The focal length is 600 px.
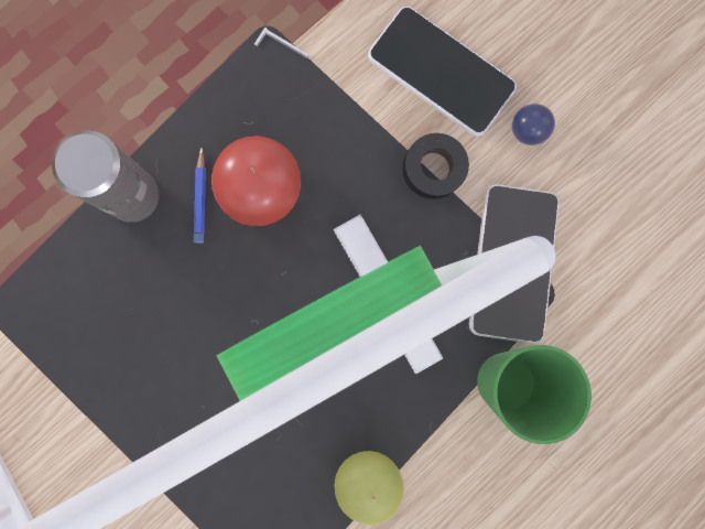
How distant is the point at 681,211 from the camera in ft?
2.04

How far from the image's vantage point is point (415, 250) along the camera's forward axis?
252mm

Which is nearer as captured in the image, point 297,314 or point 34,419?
point 297,314

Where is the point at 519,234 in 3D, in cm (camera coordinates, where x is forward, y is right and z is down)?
(60.0, 16.3, -3.0)

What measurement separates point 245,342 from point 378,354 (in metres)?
0.06

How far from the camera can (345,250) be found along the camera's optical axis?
0.59 meters

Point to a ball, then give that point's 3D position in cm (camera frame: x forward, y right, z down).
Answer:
[533,125], at (57.9, 17.1, -13.2)

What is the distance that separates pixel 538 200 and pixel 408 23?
219mm

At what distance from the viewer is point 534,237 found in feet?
0.70

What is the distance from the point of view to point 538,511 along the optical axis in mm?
587

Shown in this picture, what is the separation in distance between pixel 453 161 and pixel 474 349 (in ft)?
0.61

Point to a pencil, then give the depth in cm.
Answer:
[199,200], 57.6 cm

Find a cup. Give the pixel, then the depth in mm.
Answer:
(537,392), 584 mm

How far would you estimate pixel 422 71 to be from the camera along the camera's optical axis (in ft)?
1.99

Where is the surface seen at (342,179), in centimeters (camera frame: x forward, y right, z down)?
(59.9, -1.1, -8.5)

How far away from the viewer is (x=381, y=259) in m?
0.58

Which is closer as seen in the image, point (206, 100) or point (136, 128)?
point (206, 100)

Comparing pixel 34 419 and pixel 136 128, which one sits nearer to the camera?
pixel 34 419

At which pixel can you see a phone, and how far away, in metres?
(442, 71), 0.608 metres

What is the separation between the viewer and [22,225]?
1.19 m

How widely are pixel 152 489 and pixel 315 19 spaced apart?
48.74 inches
